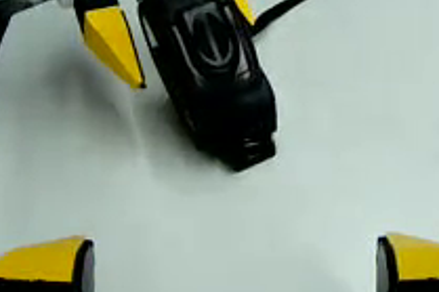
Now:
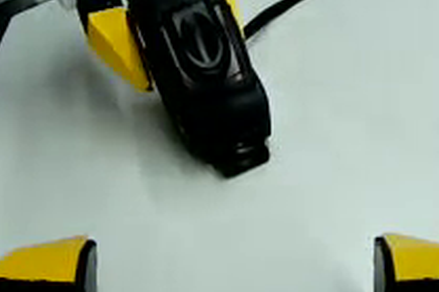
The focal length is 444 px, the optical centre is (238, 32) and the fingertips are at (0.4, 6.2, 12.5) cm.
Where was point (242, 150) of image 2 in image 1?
[249, 144]
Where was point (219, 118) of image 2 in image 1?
[227, 115]
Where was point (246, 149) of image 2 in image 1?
[252, 143]
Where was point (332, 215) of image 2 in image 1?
[333, 214]
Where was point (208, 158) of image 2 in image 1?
[217, 152]
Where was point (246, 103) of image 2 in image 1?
[253, 101]
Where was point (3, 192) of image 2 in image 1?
[5, 190]
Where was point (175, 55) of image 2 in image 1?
[186, 53]
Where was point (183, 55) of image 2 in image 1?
[195, 53]
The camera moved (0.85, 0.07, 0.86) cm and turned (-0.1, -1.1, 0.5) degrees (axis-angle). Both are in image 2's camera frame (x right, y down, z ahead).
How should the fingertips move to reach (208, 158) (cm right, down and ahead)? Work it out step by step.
Same point in image 1: (217, 152)
Lens distortion: small
With the camera's turn undone = (217, 152) rotated by (0.1, 1.1, -0.5) degrees = (227, 151)
Disparity in x = 227 − 208 = 19 px
Pixels from centre = 227 − 238 = -11 px
Depth = (focal length × move right − pixels from centre × move ahead) ÷ disparity = (444 × 0.85 − (-11) × 0.86) ÷ 19 = (377.4 − (-9.46)) ÷ 19 = 386.86 ÷ 19 = 20.4 cm
Right of the camera ≈ -1.4 cm
Down from the camera ≈ 6.0 cm
From the fingertips = (right, down, depth) − fingertips = (-1.4, 6.0, 20.4) − (0.4, 6.2, 12.5) = (-1.8, -0.2, 7.9) cm
If I closed now, would that point be between the fingertips? no
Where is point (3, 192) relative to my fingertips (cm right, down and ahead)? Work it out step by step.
Same point in image 1: (5, 190)
Lens distortion: too large to triangulate
Estimated depth ≈ 22.4 cm
Right of the camera ≈ -13.9 cm
Down from the camera ≈ 9.5 cm
From the fingertips = (right, down, depth) − fingertips = (-13.9, 9.5, 22.4) − (0.4, 6.2, 12.5) = (-14.3, 3.3, 9.9) cm
If I closed now, would that point be between the fingertips? no
